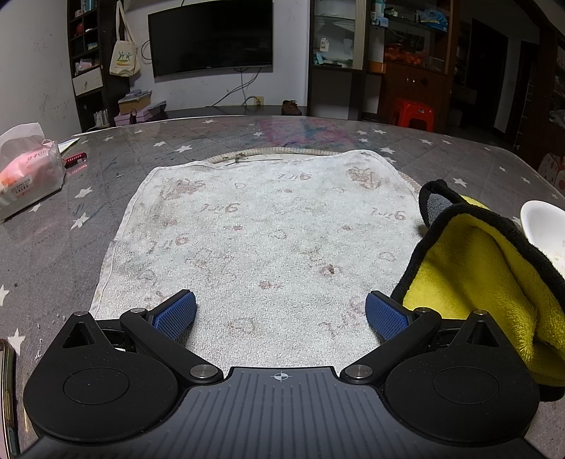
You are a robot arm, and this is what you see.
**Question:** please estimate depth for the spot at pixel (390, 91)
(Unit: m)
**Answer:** Close to 1.87 meters.

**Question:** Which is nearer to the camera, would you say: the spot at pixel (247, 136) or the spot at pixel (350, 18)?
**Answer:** The spot at pixel (247, 136) sits closer.

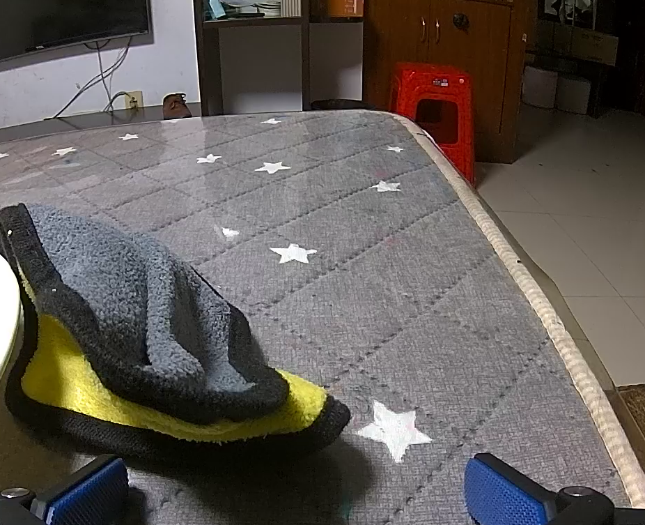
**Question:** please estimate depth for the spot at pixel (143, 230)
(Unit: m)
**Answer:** Close to 0.30 meters.

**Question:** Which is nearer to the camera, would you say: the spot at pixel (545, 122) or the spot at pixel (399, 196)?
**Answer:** The spot at pixel (399, 196) sits closer.

